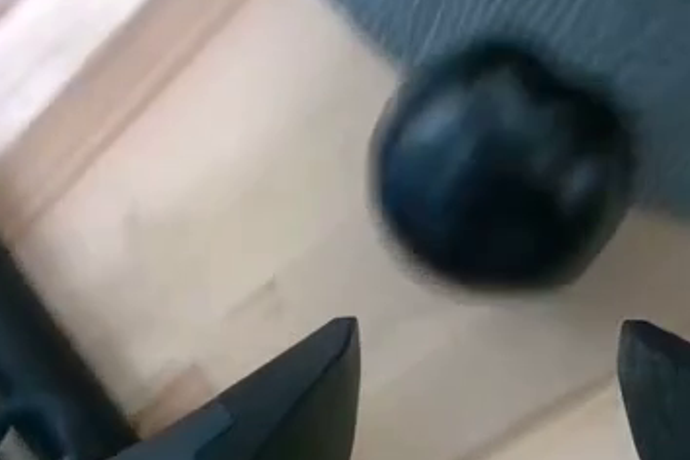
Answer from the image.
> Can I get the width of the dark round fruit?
around 54 millimetres
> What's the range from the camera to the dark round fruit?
around 120 millimetres
